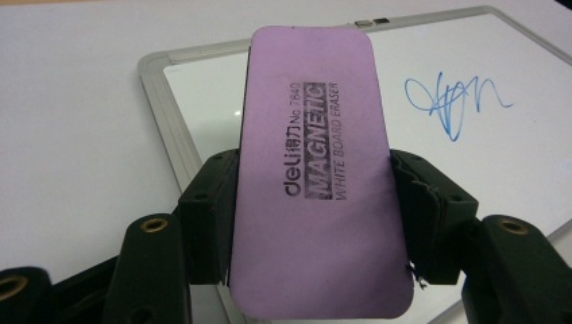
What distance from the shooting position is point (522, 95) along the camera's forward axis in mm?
285

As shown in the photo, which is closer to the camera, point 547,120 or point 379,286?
point 379,286

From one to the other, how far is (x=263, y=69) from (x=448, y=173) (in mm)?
167

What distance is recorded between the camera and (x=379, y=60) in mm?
281

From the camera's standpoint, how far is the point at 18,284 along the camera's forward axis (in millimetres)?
55

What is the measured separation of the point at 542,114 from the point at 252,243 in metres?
0.321

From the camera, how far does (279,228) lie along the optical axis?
0.277 ft

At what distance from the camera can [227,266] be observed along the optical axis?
0.083 m

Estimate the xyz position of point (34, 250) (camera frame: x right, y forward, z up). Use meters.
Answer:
(-0.127, 0.146, -0.044)

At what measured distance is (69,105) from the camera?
20.2 centimetres

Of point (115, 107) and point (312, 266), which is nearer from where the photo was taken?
point (312, 266)

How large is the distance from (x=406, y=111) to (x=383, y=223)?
183 mm

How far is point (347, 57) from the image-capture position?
120 millimetres

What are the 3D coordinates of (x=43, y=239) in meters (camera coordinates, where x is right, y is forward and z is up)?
(-0.125, 0.150, -0.040)

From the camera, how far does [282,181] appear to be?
0.090 m

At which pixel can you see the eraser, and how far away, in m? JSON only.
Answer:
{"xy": [313, 176], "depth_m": 0.091}

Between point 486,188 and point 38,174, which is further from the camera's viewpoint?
point 486,188

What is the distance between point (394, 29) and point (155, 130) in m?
0.270

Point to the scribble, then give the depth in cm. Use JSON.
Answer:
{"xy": [456, 100], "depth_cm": 26.3}
